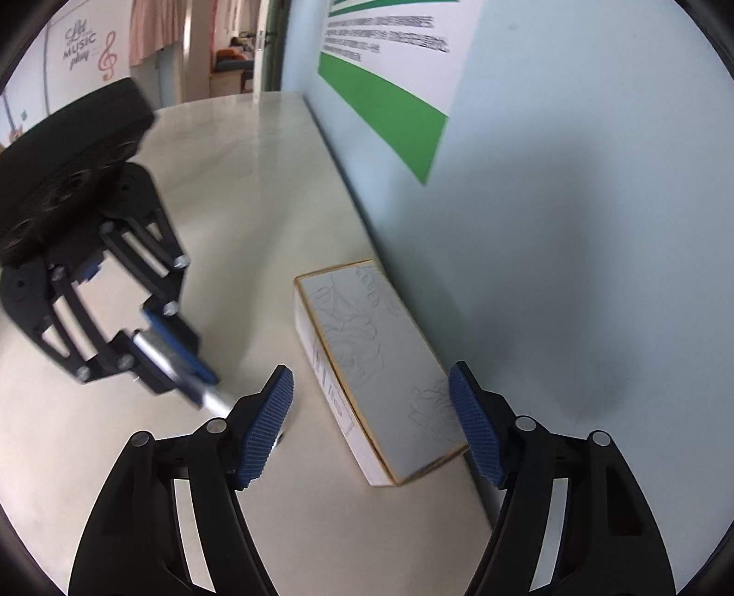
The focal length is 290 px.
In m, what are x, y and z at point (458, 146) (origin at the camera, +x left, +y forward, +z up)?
(-0.049, 0.131, 0.082)

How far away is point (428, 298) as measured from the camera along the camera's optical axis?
18.5 cm

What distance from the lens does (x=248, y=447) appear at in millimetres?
65

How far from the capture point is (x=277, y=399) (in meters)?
0.09

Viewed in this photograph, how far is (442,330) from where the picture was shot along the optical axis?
174 mm

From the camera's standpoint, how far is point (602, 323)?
74 millimetres

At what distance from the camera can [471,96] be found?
111 mm

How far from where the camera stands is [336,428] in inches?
5.64

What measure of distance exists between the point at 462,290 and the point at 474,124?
0.09 meters

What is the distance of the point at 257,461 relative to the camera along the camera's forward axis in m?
0.07

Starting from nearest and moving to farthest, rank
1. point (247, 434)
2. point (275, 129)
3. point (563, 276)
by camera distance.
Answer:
point (247, 434)
point (563, 276)
point (275, 129)

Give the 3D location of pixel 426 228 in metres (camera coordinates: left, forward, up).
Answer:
(-0.038, 0.175, 0.045)

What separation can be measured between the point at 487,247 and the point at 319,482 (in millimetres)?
146

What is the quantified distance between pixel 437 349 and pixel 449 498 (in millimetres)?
96

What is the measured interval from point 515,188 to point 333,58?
1.290 ft

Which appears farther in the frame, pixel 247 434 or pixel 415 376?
pixel 415 376

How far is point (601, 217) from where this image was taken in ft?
0.23

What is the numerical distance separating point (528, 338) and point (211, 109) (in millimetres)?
673

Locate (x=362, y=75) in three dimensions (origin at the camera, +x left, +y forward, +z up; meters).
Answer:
(0.006, 0.229, 0.232)

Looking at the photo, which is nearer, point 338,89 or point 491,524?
point 491,524

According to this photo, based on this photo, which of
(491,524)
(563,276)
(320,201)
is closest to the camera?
(563,276)

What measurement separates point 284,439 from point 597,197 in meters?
0.18

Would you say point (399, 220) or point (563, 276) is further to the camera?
point (399, 220)
